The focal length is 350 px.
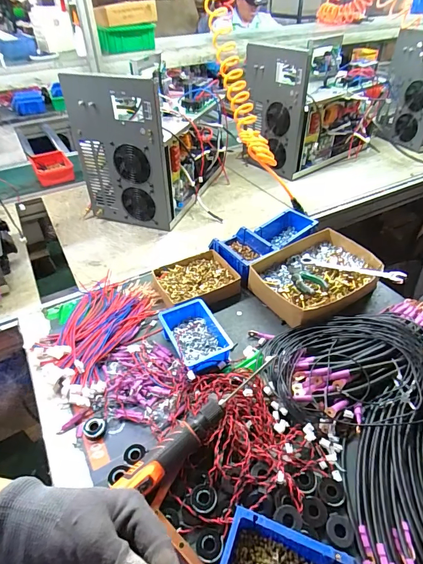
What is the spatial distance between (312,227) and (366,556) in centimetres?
66.8

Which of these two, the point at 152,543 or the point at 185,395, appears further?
the point at 185,395

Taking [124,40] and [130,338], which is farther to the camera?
[124,40]

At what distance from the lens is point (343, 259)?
83.6 cm

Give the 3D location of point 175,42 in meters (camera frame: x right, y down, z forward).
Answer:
(-0.137, -0.905, 1.337)

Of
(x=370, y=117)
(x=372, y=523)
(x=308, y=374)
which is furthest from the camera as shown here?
(x=370, y=117)

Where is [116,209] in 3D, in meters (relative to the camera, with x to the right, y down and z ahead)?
(-0.288, -0.221, 1.078)

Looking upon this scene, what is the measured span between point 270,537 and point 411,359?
1.235 feet

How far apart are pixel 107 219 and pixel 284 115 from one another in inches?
26.45

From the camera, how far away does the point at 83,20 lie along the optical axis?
3.411 feet

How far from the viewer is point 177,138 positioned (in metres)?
0.957

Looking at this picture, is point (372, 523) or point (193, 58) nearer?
point (372, 523)

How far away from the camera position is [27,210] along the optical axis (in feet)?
4.121

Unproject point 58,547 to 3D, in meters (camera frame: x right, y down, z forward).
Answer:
(-0.103, 0.179, 0.239)

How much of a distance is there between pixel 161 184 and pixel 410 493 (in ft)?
2.751

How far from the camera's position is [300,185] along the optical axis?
4.340 feet

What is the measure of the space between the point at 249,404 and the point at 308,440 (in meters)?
0.104

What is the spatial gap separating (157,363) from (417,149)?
4.603 feet

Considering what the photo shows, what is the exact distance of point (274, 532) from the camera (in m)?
0.417

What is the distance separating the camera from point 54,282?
1969 millimetres

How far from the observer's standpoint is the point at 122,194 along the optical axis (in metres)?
1.034

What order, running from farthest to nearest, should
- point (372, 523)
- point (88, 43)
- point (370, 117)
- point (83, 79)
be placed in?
point (370, 117) > point (88, 43) > point (83, 79) > point (372, 523)

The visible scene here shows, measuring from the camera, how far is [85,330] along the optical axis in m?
0.736
